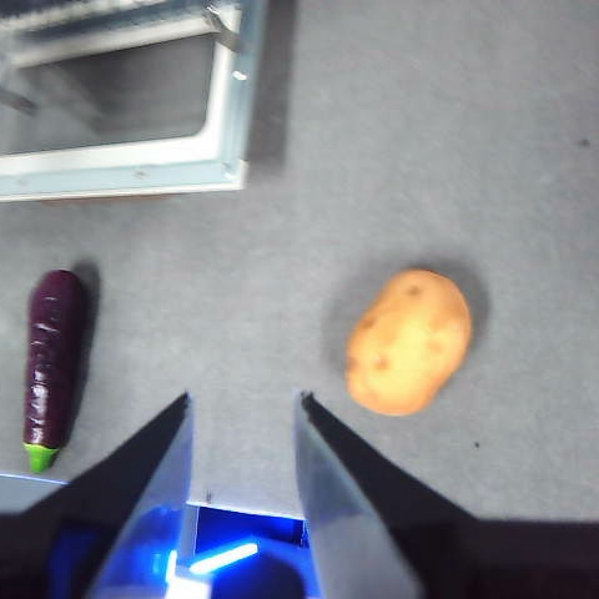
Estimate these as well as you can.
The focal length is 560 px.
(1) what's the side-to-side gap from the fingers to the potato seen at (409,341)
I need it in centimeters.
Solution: right 9.3
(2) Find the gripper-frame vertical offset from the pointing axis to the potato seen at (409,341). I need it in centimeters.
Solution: down 6.9
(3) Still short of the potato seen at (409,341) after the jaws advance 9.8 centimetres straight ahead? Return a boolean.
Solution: true
